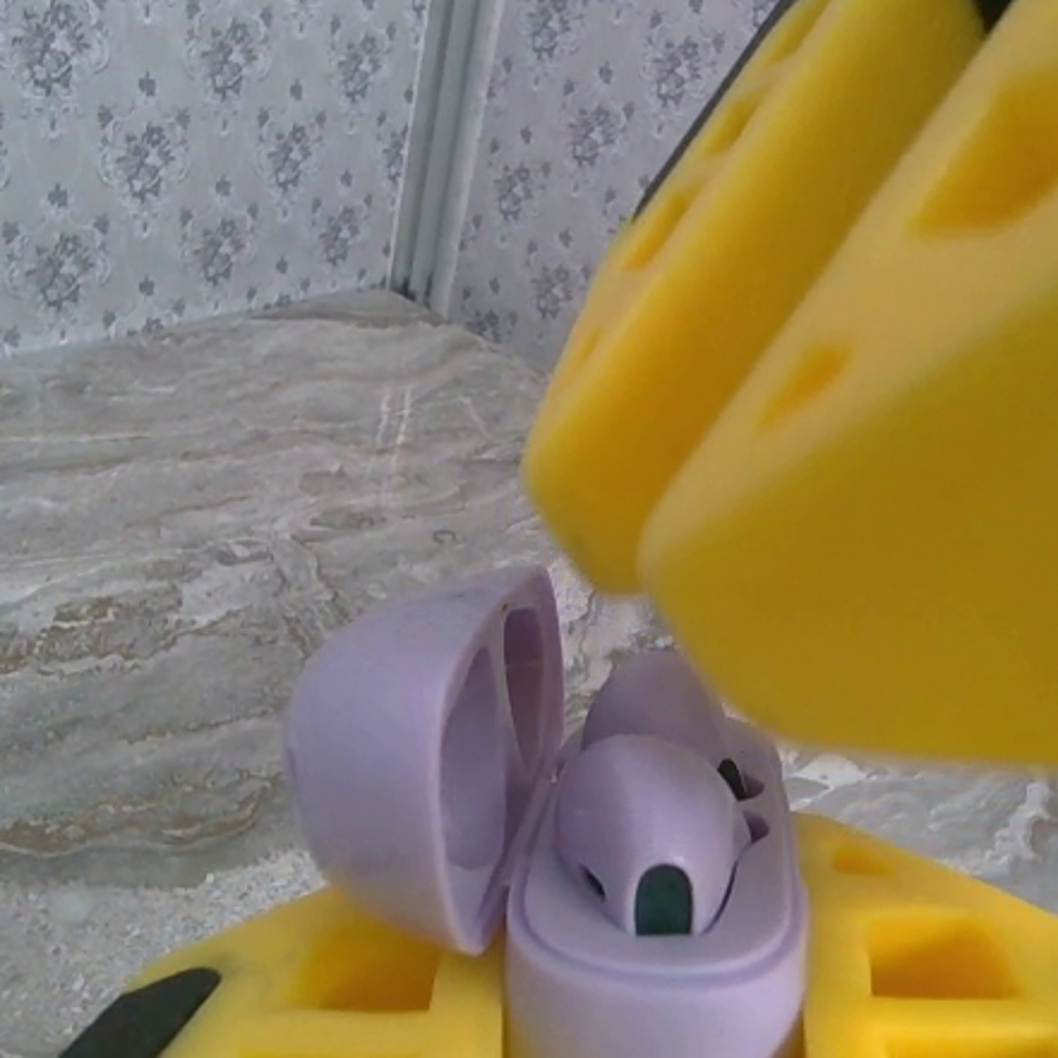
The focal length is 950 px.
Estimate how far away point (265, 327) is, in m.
0.666
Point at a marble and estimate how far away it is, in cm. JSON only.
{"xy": [116, 533], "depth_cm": 44.2}
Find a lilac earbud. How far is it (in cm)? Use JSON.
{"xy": [651, 821], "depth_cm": 6.0}
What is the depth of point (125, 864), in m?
0.309
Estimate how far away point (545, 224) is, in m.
0.783
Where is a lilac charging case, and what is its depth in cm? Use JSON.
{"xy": [425, 749], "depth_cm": 5.6}
